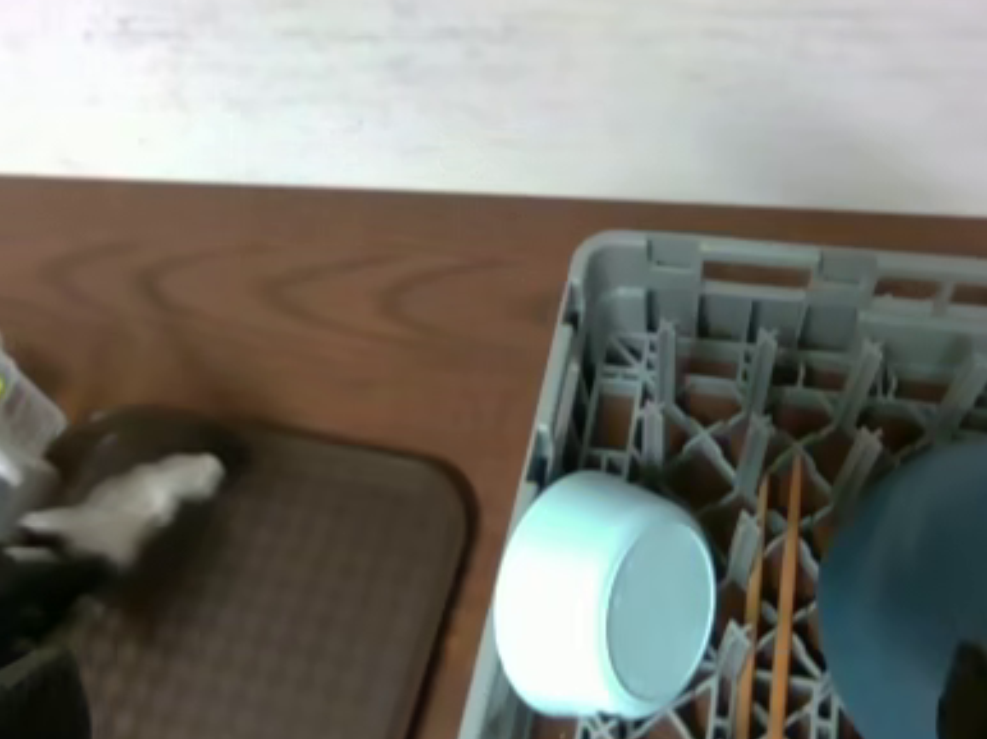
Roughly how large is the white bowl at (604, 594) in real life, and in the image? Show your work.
Actual size ~ 10.5 cm
Opposite edges: (601, 711), (608, 476)
Apparent size = sqrt((608 - 601)**2 + (711 - 476)**2) = 235 px
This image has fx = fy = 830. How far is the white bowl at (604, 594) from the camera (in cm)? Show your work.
Depth = focal length * actual size / apparent size = 830 * 10.5 / 235 = 37.1 cm
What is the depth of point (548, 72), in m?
0.542
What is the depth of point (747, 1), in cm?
47.4
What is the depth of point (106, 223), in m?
0.691
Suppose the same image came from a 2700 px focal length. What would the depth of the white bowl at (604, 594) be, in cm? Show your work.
Depth = focal length * actual size / apparent size = 2700 * 10.5 / 235 = 120.6 cm
